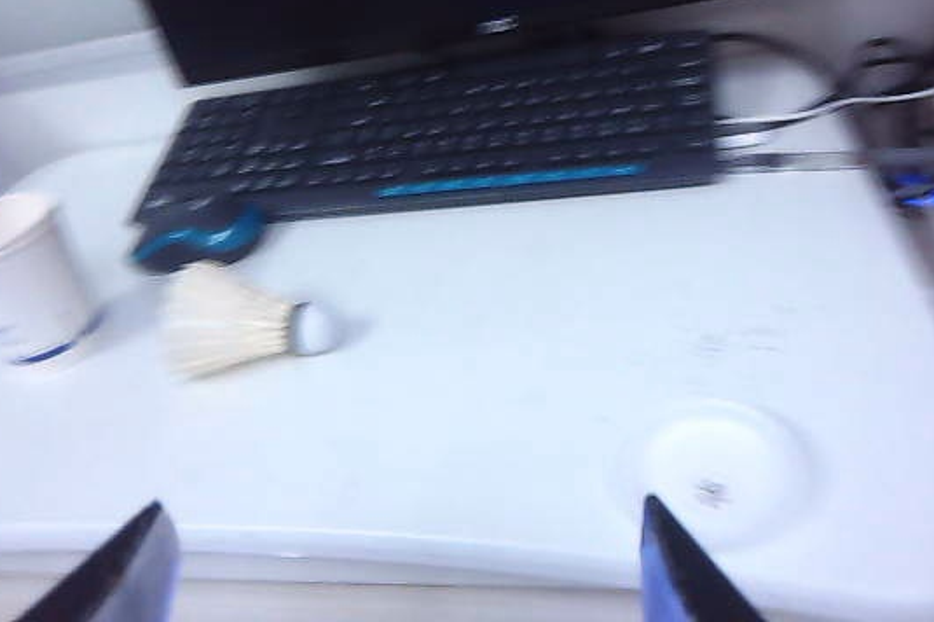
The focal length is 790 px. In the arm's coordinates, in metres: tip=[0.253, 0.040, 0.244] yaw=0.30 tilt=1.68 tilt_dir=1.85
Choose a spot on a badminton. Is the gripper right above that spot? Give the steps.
Badminton: pixel (236, 320)
Spot straight below the gripper: below the image
Error right in the image ≈ -0.160 m
Error up in the image ≈ 0.276 m
Image right, in the arm's axes = (cos(yaw), sin(yaw)) = (cos(0.30), sin(0.30)) = (0.955, 0.296)
Image up, in the arm's axes = (-sin(yaw), cos(yaw)) = (-0.296, 0.955)
Move = error right × image right + error up × image up = -0.160 × (0.955, 0.296) + 0.276 × (-0.296, 0.955) = (-0.234, 0.216) m
Target = tip + move = (0.253, 0.040) + (-0.234, 0.216) = (0.019, 0.256) m
Length of the move = √((-0.234)² + 0.216²) = 0.318 m
Lined up (within 0.02 m)? 0.318 ≥ 0.02, so no
